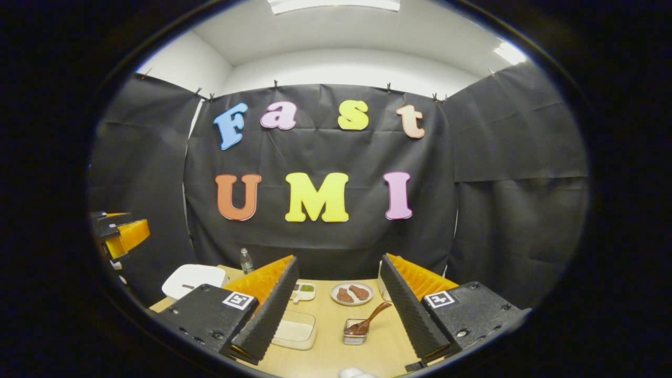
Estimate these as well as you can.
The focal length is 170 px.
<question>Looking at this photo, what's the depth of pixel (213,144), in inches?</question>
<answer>33.7</answer>
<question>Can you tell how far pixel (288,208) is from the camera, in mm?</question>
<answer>923</answer>
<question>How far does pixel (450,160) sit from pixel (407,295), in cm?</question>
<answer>129.3</answer>
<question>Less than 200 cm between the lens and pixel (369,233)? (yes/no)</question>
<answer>Yes</answer>
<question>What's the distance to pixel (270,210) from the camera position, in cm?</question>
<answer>89.6</answer>
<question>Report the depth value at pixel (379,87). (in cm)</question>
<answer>109.2</answer>
